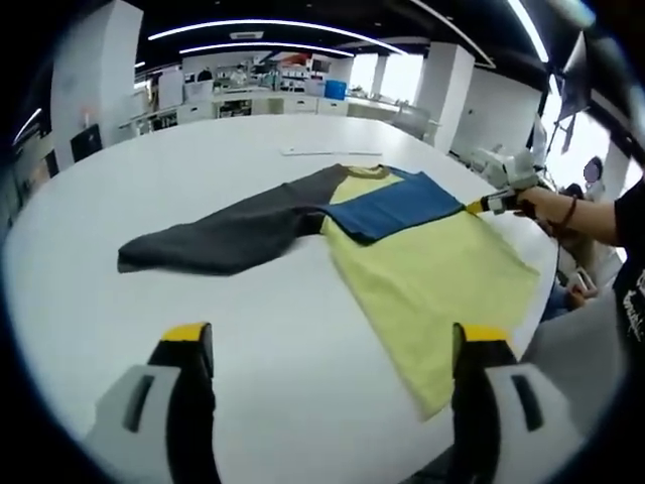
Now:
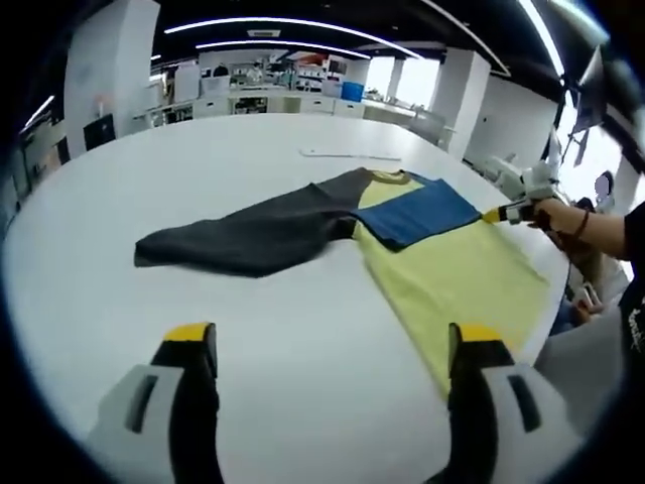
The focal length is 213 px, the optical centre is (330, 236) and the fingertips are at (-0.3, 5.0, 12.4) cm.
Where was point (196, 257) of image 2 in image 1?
[174, 260]
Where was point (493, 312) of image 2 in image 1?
[474, 304]
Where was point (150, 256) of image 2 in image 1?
[132, 261]
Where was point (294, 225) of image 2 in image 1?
[265, 223]
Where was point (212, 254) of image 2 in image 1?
[188, 256]
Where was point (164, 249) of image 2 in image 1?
[145, 254]
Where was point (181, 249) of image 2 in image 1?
[160, 253]
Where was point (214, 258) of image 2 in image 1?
[190, 260]
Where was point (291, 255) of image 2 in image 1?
[261, 253]
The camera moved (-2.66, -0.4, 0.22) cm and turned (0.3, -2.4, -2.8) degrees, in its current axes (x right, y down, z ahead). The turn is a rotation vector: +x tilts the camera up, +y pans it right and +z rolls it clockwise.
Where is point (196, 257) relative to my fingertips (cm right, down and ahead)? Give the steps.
In image 1: (174, 260)
Lens distortion: too large to triangulate
Estimated depth ≈ 19.9 cm
Right of the camera ≈ -14.7 cm
Down from the camera ≈ 2.3 cm
Offset = (right, down, depth) - fingertips = (-14.7, 2.3, 19.9) - (-0.3, 5.0, 12.4) = (-14.4, -2.7, 7.5) cm
Would closing now pinch that exact spot? no
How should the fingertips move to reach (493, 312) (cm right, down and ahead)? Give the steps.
In image 1: (474, 304)
Lens distortion: too large to triangulate
Estimated depth ≈ 20.8 cm
Right of the camera ≈ 21.5 cm
Down from the camera ≈ 10.0 cm
Offset = (right, down, depth) - fingertips = (21.5, 10.0, 20.8) - (-0.3, 5.0, 12.4) = (21.8, 5.0, 8.4) cm
Would closing now pinch that exact spot? no
